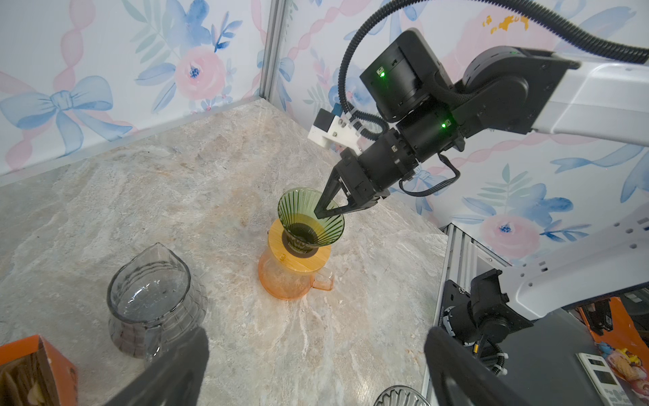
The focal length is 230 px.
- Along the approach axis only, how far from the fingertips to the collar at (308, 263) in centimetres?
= 20.4
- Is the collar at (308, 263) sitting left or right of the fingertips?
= left
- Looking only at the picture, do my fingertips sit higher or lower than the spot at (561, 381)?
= higher
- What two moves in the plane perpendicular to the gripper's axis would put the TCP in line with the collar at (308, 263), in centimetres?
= 1.2 left; 13.1 down
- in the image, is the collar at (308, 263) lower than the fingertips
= no
